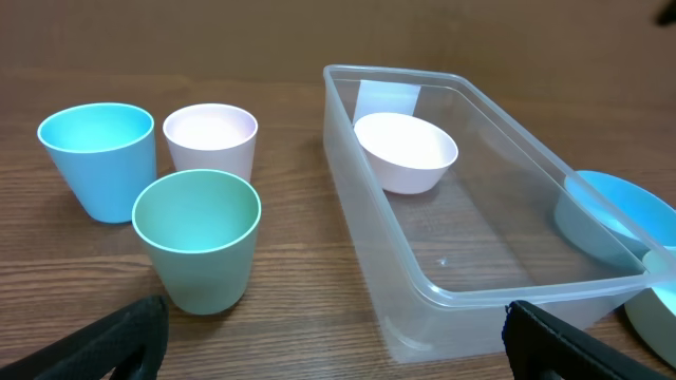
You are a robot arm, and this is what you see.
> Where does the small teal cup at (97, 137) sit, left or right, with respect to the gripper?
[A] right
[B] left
[B] left
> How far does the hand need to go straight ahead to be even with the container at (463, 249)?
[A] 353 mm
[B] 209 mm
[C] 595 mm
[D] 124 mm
[B] 209 mm
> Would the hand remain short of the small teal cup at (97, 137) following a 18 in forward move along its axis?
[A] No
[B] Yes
[A] No
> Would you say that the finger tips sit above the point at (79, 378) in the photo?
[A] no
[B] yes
[B] yes
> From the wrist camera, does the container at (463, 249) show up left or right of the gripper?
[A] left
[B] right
[B] right
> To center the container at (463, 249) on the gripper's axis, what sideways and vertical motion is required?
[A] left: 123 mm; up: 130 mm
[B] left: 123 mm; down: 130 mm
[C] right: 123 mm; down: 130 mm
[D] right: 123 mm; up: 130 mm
[C] right: 123 mm; down: 130 mm
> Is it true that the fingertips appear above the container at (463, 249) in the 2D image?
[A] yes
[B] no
[B] no
